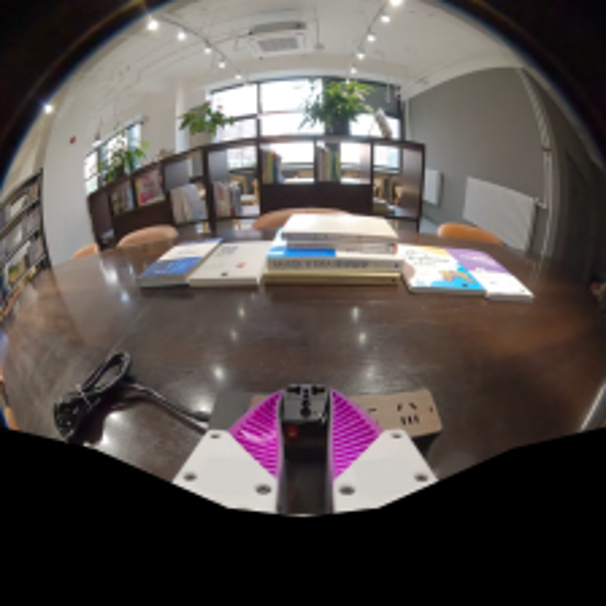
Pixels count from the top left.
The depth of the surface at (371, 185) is 1.39 m.
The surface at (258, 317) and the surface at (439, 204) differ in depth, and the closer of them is the surface at (258, 317).
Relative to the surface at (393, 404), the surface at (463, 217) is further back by 2.78 m.
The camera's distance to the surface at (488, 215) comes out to 2.32 m.
